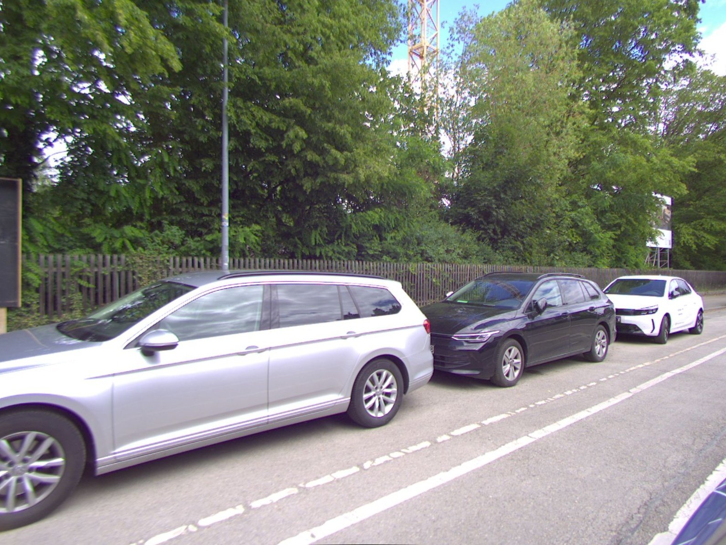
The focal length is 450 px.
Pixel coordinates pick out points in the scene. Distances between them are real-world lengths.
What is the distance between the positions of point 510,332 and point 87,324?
4721mm

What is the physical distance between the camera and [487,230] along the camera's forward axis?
48.8 feet

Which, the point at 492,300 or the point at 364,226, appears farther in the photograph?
the point at 364,226

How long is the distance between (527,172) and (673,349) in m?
8.17

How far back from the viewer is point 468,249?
1333cm

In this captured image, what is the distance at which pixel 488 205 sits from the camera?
14.7 meters

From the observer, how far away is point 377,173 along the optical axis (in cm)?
905

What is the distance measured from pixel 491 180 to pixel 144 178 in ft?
35.2

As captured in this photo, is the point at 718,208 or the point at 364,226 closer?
the point at 364,226

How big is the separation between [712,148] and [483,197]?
2106 cm

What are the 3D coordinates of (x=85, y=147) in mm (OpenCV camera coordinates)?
(-4725, -2044, 7688)

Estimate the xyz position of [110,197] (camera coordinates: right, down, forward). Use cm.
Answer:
(-422, -121, 756)

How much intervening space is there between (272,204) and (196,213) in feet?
5.64

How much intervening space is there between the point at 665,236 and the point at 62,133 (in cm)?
2949

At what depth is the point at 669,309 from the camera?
968cm

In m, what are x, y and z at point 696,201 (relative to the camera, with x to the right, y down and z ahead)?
(21.01, -4.31, 28.17)

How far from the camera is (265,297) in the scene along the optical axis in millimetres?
3779

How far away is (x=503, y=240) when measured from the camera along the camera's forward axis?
1505 centimetres

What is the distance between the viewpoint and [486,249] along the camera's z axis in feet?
46.2

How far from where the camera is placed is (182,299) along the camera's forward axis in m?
3.32

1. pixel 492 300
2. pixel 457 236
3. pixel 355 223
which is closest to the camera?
pixel 492 300

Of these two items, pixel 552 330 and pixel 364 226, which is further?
pixel 364 226

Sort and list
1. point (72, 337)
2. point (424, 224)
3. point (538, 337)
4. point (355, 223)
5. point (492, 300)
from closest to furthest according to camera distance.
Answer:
point (72, 337) → point (538, 337) → point (492, 300) → point (355, 223) → point (424, 224)
